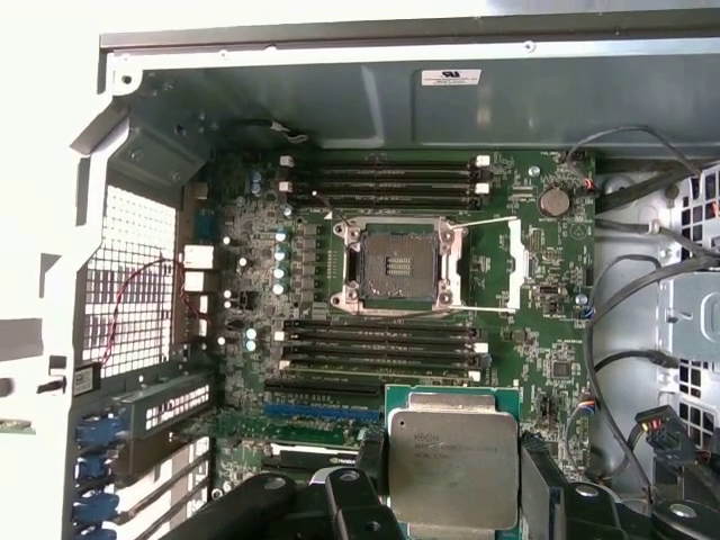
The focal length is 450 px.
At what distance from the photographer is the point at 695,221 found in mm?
307

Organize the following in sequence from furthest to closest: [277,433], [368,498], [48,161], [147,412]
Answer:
[48,161], [277,433], [147,412], [368,498]

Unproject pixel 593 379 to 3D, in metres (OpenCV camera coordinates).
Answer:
(0.166, 0.072, 0.314)

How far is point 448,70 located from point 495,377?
21.5 cm

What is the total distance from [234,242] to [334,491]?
0.28 meters

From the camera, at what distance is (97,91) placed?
21.8cm

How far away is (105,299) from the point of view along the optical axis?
0.839ft

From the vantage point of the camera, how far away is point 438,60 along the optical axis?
0.649 feet

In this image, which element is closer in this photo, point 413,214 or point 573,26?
point 573,26

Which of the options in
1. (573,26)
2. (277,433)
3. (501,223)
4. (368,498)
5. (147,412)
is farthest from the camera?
(501,223)

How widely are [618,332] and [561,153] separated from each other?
0.14 meters

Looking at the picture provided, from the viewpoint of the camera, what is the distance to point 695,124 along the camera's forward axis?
11.10 inches

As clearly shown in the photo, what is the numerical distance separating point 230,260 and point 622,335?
1.011 feet

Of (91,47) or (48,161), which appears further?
(48,161)

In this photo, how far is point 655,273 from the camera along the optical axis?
0.844ft

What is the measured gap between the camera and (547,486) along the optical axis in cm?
11.5

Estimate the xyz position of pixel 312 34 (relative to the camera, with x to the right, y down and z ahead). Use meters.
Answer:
(-0.022, -0.111, 0.202)

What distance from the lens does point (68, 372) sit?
21.2cm

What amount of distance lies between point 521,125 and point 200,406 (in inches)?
11.93

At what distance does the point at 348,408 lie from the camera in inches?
13.41

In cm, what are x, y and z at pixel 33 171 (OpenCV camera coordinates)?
(-30.3, -9.9, 40.9)

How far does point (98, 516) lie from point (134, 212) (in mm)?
177

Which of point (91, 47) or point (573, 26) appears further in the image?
point (91, 47)
